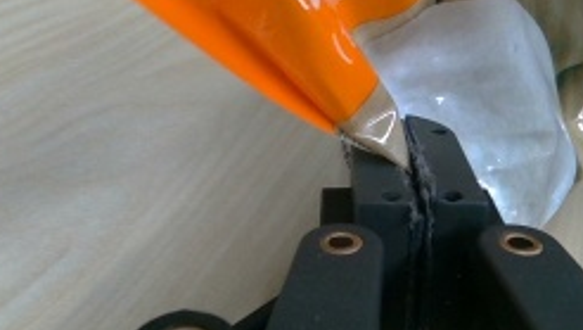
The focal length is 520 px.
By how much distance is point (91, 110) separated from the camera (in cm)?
16.9

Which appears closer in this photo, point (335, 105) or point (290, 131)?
point (335, 105)

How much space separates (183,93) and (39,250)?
0.226 feet

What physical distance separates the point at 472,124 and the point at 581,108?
4.8cm

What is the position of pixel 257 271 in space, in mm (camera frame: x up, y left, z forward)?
(-31, 10, 156)

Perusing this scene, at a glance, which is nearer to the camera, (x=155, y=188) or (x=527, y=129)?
(x=527, y=129)

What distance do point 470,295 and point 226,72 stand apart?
0.462 ft

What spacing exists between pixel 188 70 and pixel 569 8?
0.423ft

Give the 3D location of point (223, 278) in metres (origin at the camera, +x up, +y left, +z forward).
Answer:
(-0.032, 0.019, 0.152)

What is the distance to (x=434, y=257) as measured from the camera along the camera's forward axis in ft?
0.257

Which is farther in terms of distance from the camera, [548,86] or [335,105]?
[548,86]

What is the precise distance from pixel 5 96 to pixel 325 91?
0.123 metres

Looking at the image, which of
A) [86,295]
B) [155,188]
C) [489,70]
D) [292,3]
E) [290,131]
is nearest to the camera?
[292,3]

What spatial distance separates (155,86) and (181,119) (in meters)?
0.016

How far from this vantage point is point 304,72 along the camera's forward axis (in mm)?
74

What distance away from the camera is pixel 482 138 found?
0.112 metres

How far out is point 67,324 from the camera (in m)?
0.134

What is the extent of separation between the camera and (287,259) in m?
0.161

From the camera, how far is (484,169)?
0.114 meters

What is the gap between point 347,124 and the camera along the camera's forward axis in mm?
85

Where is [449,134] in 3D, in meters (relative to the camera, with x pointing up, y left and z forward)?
(0.006, -0.030, 0.096)

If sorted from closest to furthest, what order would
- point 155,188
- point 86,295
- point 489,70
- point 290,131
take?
point 489,70, point 86,295, point 155,188, point 290,131

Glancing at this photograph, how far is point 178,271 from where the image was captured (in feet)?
0.489
